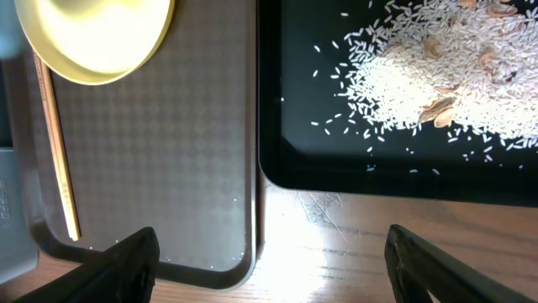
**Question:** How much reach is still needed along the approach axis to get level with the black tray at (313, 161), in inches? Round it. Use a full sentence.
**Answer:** The along-axis distance from the fingertips to the black tray at (313, 161) works out to 6 inches.

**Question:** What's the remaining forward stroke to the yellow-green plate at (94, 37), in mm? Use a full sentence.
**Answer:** Ignoring sideways offset, the yellow-green plate at (94, 37) is ahead of the fingertips along the gripper's pointing direction by 235 millimeters.

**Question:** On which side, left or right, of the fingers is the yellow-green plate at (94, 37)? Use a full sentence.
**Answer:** Relative to the end effector, the yellow-green plate at (94, 37) falls on the left.

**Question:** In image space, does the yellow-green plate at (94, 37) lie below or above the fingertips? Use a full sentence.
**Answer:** In the image, the yellow-green plate at (94, 37) is above the fingertips.

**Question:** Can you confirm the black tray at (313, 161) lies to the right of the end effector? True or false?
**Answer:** true

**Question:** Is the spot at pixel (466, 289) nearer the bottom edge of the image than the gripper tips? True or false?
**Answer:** True.

